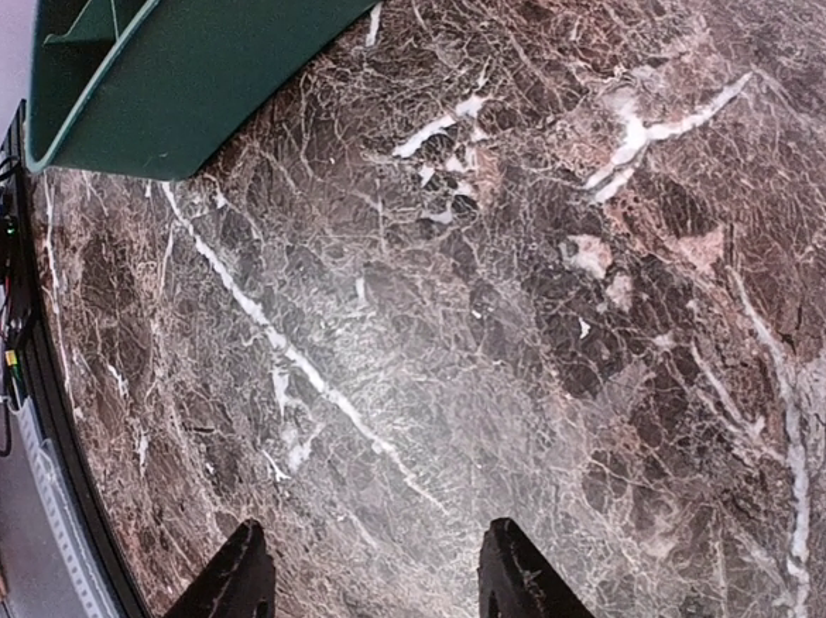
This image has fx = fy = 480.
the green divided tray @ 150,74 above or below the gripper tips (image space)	Above.
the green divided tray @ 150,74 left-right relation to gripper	Left.
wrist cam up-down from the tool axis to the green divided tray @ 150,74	Up: 10.7 centimetres.
